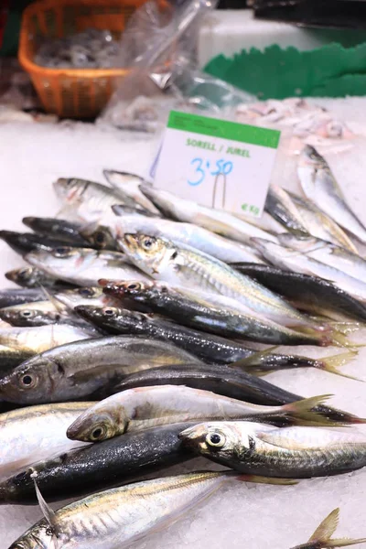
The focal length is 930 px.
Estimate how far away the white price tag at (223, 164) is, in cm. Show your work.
Edges: (159, 149), (271, 174)
Physical size ≈ 11.9 cm
Size in pixels = √((271 - 159)² + (174 - 149)²) = 115 px
Distance from the camera = focal length × physical size / size in pixels = 930 × 11.9 / 115 = 96.2 cm
